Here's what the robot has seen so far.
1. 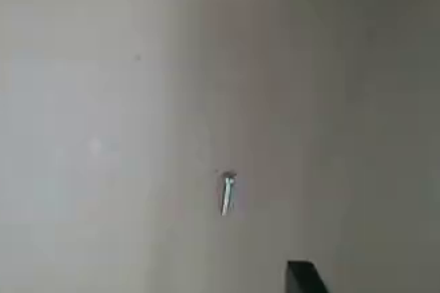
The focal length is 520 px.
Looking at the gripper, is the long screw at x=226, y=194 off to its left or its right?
right

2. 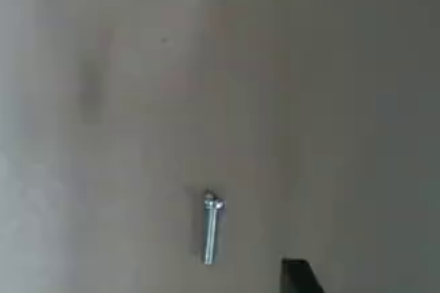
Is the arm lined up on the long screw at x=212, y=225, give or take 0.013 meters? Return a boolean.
false

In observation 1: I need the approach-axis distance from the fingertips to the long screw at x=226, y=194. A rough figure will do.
0.26 meters

